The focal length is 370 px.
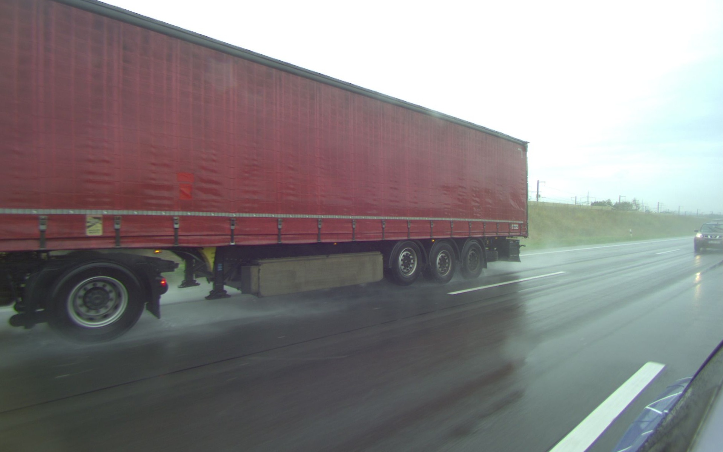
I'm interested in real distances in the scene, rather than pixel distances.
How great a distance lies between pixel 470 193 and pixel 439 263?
83.4 inches

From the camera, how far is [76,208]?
14.1 ft

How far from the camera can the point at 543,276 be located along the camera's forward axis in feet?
32.7

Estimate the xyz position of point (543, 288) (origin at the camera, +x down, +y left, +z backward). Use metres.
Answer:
(1.32, -4.03, -8.35)

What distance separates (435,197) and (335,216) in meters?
3.03

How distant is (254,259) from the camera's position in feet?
19.9

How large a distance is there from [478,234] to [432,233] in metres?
1.90

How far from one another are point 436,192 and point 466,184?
1.25 metres

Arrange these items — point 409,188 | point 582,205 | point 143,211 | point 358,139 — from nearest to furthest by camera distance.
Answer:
point 143,211, point 358,139, point 409,188, point 582,205

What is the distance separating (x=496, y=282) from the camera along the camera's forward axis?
9.01 meters

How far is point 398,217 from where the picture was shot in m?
7.84

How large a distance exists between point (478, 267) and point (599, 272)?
3807mm

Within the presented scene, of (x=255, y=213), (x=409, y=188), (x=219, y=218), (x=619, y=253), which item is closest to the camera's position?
(x=219, y=218)

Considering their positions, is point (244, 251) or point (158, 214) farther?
point (244, 251)

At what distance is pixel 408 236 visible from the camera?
8140 millimetres

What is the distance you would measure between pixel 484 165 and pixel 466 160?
2.78 feet

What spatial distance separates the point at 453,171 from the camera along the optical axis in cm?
918

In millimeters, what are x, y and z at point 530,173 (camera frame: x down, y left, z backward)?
(-1599, -5324, -11866)

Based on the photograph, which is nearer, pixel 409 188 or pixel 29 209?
pixel 29 209

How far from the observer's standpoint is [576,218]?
4528 centimetres

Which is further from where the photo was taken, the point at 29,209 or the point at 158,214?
the point at 158,214

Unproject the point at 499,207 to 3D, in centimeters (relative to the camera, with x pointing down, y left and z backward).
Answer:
(-50, -388, -1061)

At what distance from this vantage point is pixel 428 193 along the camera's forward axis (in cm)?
859
